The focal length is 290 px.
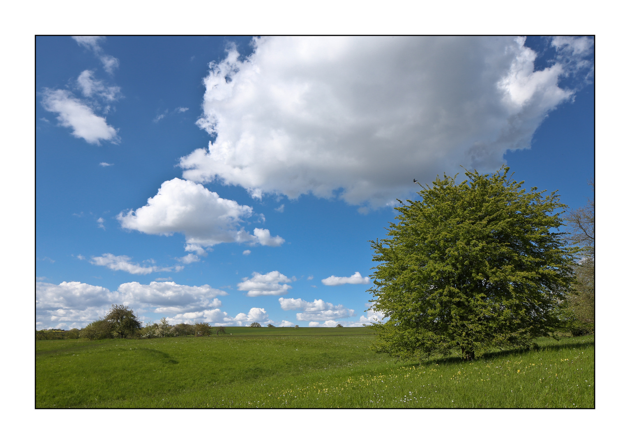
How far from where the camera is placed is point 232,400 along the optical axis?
13.1 meters

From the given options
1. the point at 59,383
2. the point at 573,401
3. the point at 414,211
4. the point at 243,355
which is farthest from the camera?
the point at 243,355

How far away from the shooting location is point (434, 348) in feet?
55.5

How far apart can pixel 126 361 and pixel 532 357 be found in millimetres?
24569

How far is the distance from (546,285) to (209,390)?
72.0 feet

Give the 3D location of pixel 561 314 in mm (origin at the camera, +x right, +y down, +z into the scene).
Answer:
(14554, 5446, 16828)

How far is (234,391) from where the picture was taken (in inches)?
669

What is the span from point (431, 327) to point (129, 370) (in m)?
19.7

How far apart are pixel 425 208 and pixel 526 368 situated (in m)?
9.91

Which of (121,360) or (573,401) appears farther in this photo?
(121,360)

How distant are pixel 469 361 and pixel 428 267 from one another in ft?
19.4

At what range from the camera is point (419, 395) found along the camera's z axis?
1002 centimetres

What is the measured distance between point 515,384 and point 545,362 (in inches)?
150

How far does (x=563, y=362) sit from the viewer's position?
1155 cm

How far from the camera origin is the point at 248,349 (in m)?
36.0

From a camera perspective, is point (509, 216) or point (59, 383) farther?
point (509, 216)

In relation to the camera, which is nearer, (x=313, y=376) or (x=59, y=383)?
(x=59, y=383)

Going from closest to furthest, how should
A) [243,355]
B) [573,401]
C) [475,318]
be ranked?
1. [573,401]
2. [475,318]
3. [243,355]

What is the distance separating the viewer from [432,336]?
1631cm

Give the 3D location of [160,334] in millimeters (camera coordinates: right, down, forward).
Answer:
(-28284, 20574, 52188)

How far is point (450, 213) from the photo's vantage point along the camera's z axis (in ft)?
57.3

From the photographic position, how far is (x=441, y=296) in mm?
16875

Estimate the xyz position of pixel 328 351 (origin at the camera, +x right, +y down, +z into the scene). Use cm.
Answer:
(191, 1823, 4009)
